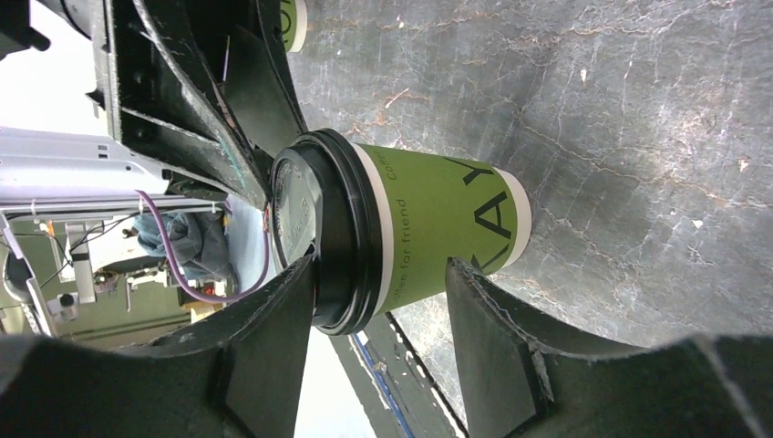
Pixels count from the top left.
**Question:** Guess how far the cup seen at (393, 209) is from the lens. Roughly is fine. Answer in a sentence.
**Answer:** The cup seen at (393, 209) has a depth from the camera of 15 cm.

